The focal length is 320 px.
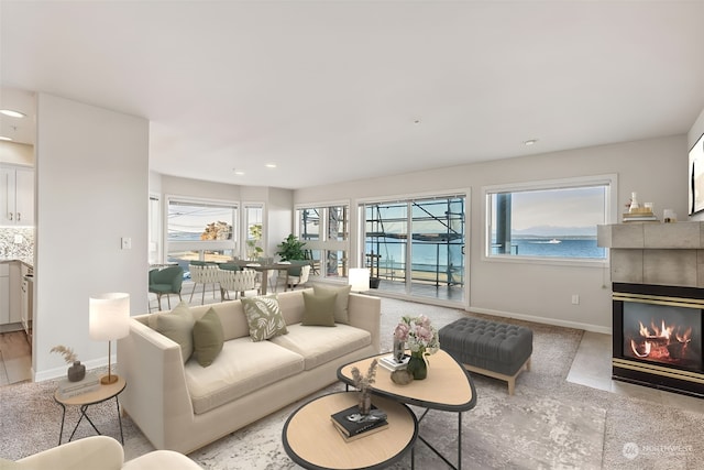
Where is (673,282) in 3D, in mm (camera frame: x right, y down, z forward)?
(2879, 423, 2859)

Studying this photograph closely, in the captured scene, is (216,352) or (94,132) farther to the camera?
(94,132)

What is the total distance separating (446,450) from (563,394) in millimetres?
1425

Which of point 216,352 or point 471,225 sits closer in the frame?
point 216,352

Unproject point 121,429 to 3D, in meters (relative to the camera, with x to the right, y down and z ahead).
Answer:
(-1.48, 1.25, 2.06)

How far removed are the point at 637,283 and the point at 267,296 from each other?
3.52 m

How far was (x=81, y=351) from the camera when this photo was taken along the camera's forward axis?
3125 millimetres

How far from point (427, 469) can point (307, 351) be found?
1.19 metres

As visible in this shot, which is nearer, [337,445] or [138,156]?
[337,445]

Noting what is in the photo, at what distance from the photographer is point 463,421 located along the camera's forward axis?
2344mm

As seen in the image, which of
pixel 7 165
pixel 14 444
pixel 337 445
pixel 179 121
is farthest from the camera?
pixel 7 165

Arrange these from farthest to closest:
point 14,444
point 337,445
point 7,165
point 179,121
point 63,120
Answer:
1. point 7,165
2. point 179,121
3. point 63,120
4. point 14,444
5. point 337,445

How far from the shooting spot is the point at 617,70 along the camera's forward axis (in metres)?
2.44

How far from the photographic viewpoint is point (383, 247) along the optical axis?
7172 millimetres

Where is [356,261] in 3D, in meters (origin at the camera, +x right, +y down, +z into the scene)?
(0.11, 0.61, 7.39)

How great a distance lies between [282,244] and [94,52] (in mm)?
6354

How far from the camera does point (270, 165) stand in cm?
585

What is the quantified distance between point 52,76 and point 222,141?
192 cm

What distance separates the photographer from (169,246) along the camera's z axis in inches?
280

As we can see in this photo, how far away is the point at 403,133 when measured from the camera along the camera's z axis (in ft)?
13.1

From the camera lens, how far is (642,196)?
4.16 m

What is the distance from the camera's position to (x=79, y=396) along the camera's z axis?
6.11 ft

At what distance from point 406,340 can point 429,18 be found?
6.39 ft
